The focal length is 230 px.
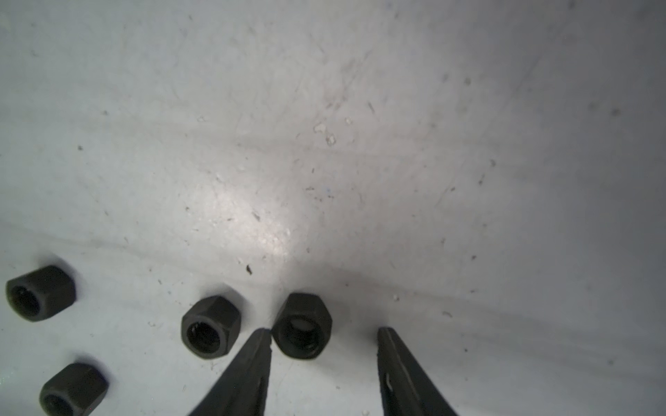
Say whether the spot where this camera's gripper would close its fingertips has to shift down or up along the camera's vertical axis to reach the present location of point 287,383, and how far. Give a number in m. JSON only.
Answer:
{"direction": "down", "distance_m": 0.024}

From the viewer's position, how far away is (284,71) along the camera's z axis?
0.248 feet

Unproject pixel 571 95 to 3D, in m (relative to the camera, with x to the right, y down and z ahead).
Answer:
(0.071, -0.030, 0.067)

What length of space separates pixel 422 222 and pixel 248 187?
0.063 metres

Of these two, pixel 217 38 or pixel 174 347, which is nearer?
pixel 217 38

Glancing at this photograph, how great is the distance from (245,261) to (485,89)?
99mm

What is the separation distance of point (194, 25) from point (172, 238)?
0.240 ft

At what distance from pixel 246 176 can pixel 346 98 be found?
0.142 ft

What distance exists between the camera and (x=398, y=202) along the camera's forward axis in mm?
80

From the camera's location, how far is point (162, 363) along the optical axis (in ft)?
0.375

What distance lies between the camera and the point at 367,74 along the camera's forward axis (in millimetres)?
73

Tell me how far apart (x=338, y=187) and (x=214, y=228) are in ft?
0.170

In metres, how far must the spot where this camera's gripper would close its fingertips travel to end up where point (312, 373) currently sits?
0.020

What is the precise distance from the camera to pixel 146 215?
0.095 metres

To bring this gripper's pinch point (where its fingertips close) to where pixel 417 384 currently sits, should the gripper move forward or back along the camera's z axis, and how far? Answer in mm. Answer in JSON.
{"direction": "back", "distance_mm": 30}

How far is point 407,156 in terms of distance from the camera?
0.077 m

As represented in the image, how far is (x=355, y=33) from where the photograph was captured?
0.070m

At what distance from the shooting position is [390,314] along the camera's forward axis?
91 mm

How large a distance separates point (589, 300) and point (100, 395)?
219mm

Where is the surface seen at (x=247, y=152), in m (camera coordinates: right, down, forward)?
(-0.027, -0.019, 0.083)

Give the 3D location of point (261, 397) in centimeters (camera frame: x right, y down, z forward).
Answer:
(-2.2, 6.3, 8.3)

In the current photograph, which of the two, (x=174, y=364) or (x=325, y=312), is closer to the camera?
(x=325, y=312)

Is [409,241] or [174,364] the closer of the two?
[409,241]

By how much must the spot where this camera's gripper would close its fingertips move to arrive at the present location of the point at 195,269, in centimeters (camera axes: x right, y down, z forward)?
(-5.5, -2.6, 0.3)

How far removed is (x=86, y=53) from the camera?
8.3 cm
